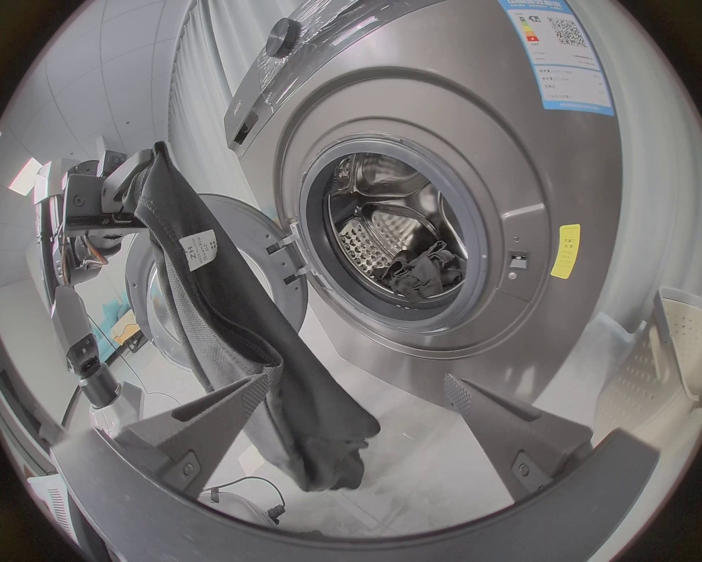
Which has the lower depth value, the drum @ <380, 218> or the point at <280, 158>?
The point at <280, 158>, it seems.

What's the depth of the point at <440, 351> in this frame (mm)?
It's 313 mm away.

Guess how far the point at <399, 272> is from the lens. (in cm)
It's about 45.8 cm away.

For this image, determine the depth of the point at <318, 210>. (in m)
Estimated at 0.353 m.

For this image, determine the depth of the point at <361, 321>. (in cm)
Roughly 43.1 cm from the viewpoint.

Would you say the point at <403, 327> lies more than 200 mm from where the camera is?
yes

